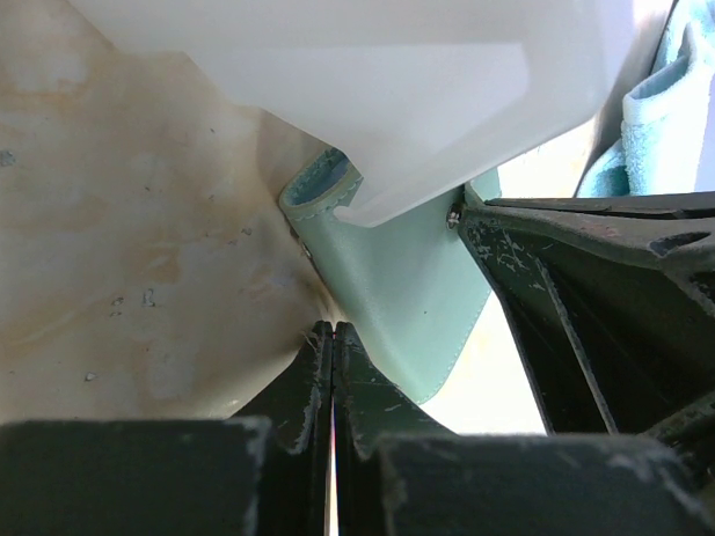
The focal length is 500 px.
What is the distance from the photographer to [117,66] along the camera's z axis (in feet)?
0.285

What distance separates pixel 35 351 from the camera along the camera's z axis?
88 mm

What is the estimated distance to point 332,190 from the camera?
0.125m

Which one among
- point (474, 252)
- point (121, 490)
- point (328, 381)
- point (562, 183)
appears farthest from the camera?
point (562, 183)

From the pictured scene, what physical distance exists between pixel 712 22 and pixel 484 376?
1.227 ft

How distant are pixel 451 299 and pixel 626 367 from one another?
0.074 meters

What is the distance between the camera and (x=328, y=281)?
0.142m

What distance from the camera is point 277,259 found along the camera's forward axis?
131mm

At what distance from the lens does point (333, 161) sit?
0.131 meters

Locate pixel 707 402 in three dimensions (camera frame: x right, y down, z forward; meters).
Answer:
(0.055, 0.021, 0.080)

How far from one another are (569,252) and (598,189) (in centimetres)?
24.5

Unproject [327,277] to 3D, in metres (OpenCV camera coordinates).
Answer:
(-0.009, 0.003, 0.140)

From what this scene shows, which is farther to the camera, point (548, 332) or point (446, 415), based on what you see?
point (446, 415)

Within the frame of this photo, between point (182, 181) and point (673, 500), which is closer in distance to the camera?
point (673, 500)

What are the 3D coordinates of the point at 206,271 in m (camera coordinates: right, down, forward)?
(-0.035, 0.001, 0.114)

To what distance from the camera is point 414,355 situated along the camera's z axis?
17.0cm

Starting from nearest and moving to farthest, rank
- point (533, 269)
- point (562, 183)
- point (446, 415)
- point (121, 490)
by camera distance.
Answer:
point (121, 490) < point (533, 269) < point (446, 415) < point (562, 183)

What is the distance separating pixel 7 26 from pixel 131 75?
0.020 m

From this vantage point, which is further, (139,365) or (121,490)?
(139,365)

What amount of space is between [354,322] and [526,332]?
1.94 inches

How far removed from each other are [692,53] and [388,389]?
1.113 ft

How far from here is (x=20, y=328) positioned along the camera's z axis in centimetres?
8.5

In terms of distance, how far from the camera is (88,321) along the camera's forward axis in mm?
95
